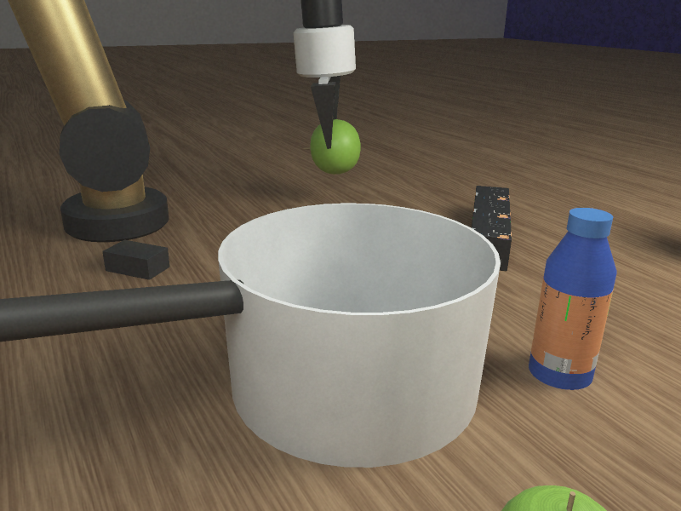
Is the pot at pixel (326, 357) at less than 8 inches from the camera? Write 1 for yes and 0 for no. 0
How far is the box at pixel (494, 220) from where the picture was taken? 28 inches
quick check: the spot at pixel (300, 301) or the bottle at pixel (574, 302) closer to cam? the bottle at pixel (574, 302)
